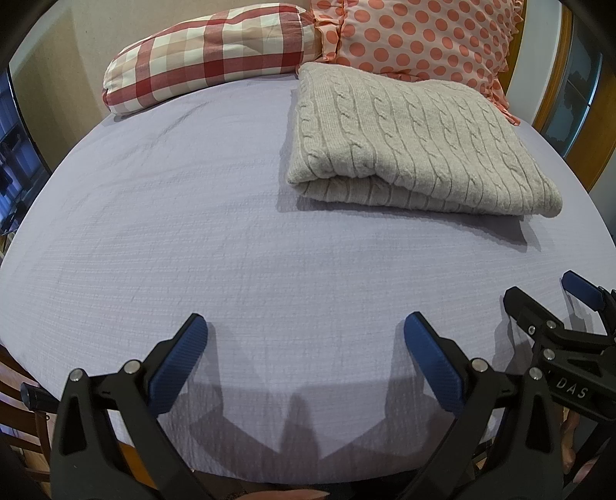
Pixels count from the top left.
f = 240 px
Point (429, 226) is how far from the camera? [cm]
14.7 centimeters
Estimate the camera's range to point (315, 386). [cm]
9.4 centimeters
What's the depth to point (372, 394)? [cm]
9.2 centimeters
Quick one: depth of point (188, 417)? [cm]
8.3 centimeters
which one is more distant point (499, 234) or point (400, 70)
point (400, 70)
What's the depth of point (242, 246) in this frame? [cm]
13.3 centimeters
